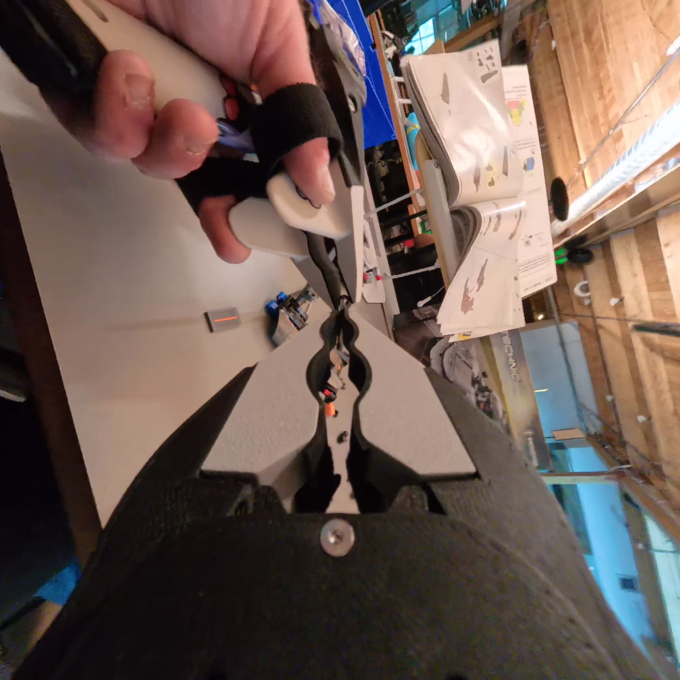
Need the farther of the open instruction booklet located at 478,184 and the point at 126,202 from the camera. open instruction booklet located at 478,184
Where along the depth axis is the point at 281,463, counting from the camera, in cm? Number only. 6.5
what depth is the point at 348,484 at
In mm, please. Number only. 353
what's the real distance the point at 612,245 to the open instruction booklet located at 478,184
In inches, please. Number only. 237.6
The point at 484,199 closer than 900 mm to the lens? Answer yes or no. yes
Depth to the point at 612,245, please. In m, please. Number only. 4.636
